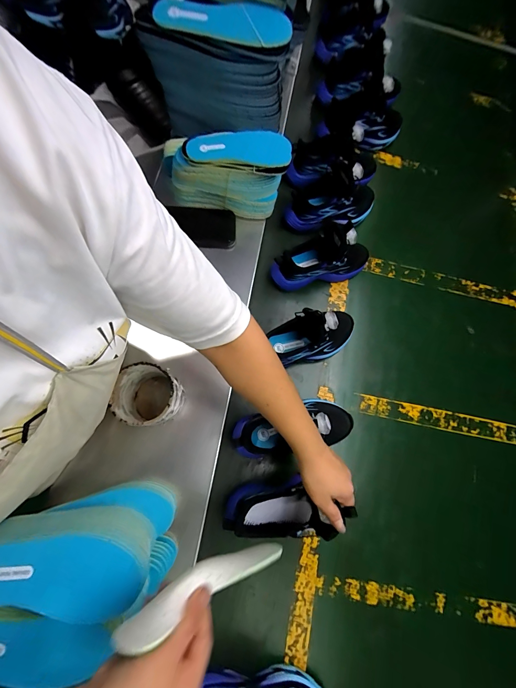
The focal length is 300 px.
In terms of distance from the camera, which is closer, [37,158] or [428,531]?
[37,158]

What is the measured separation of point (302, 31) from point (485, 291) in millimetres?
703

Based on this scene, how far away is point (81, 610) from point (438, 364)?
25.67 inches

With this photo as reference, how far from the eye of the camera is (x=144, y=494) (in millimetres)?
421

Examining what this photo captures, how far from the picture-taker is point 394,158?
2.389ft

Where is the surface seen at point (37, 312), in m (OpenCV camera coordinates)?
(-0.135, -0.019, 0.183)

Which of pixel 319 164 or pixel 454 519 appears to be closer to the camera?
pixel 454 519

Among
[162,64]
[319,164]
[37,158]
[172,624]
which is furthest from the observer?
[319,164]

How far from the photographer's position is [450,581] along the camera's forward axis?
499 mm

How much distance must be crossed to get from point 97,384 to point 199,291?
11.0cm

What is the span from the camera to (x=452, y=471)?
0.56 metres

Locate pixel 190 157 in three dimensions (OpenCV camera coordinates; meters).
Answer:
(-0.112, -0.308, 0.491)

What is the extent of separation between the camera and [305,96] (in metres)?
0.74

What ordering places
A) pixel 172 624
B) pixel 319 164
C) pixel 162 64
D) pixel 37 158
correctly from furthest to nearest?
pixel 319 164, pixel 162 64, pixel 172 624, pixel 37 158

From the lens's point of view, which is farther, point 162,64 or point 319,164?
point 319,164

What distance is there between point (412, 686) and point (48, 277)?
693 millimetres

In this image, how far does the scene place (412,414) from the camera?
56.4 cm

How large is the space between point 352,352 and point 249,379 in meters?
0.33

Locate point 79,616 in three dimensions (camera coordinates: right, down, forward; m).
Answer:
(-0.170, 0.260, 0.285)

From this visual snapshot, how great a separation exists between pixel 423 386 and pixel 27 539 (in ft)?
2.08

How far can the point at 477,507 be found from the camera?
54.9cm

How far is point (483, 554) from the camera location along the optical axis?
0.53m

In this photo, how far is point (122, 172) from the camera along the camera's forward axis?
0.18 m
